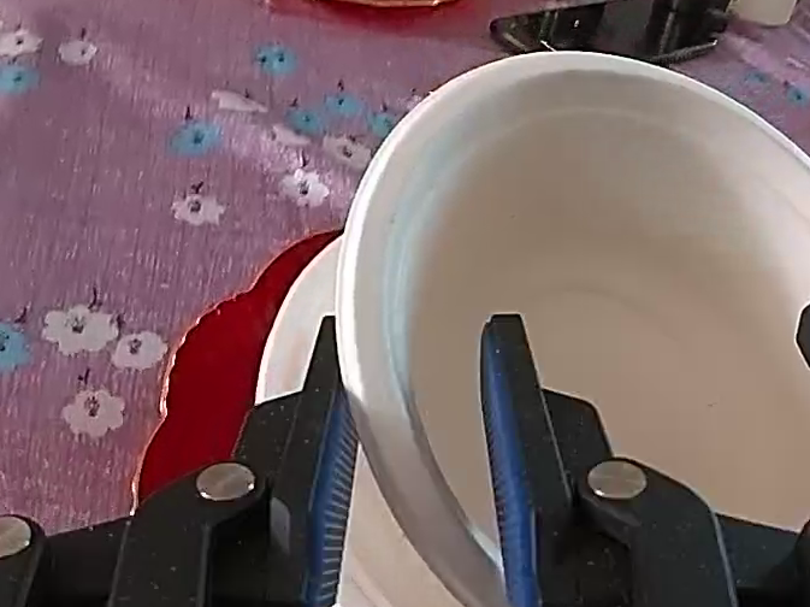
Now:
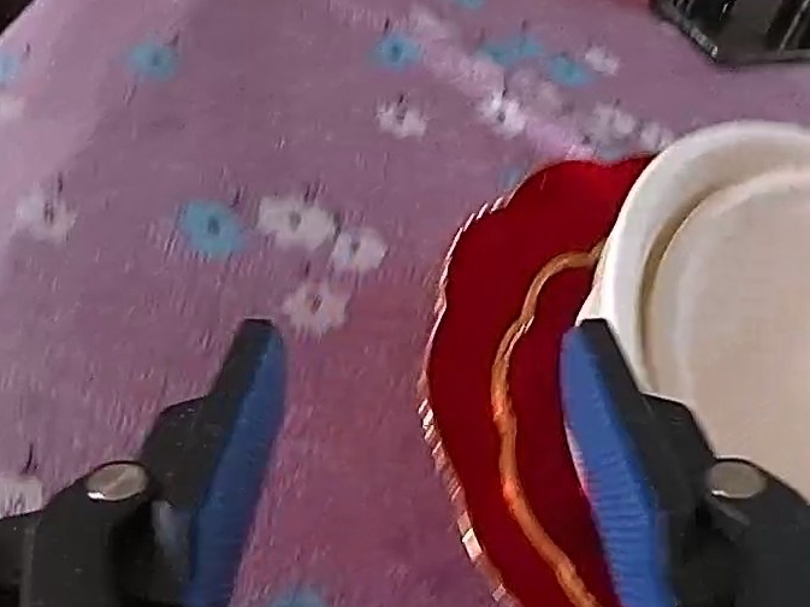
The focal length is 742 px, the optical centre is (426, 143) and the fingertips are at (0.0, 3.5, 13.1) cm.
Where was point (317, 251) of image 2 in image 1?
[98, 355]
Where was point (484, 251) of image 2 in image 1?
[215, 342]
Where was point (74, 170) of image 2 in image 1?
out of view
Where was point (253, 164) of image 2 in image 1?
[43, 276]
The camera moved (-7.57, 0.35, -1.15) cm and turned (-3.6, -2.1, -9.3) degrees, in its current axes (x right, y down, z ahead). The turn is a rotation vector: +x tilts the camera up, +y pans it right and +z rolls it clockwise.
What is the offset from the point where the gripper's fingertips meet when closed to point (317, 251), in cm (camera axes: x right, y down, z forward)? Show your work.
In image 1: (98, 355)
Lens distortion: too large to triangulate
Depth by eye ≈ 24.9 cm
Right of the camera = (x - centre x) * depth / focal length = (317 - 426) * 24.9 / 742 = -3.7 cm
Down from the camera = (y - centre y) * depth / focal length = (251 - 143) * 24.9 / 742 = 3.6 cm
From the fingertips = (right, down, depth) - fingertips = (-3.7, 3.6, 24.9) - (0.0, 3.5, 13.1) = (-3.7, 0.1, 11.8) cm
Is that point where the fingertips would close? no
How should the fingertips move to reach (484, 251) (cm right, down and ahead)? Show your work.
In image 1: (215, 342)
Lens distortion: small
With the camera's turn undone = (215, 342) rotated by (3.6, 2.1, 9.3) degrees = (222, 258)
Parallax in x = 222 - 484 = -262 px
Pixels from centre = 222 - 426 = -204 px
Depth = (focal length * move right - pixels from centre * move ahead) / parallax = (742 * (-7.57) - (-204) * (-1.15)) / (-262) = (-5616.94 - 234.6) / (-262) = -5851.54 / (-262) = 22.3 cm
Right of the camera = (x - centre x) * depth / focal length = (484 - 426) * 22.3 / 742 = 1.7 cm
Down from the camera = (y - centre y) * depth / focal length = (251 - 143) * 22.3 / 742 = 3.2 cm
From the fingertips = (right, down, depth) - fingertips = (1.7, 3.2, 22.3) - (0.0, 3.5, 13.1) = (1.7, -0.3, 9.2) cm
Is that point where the fingertips would close? no
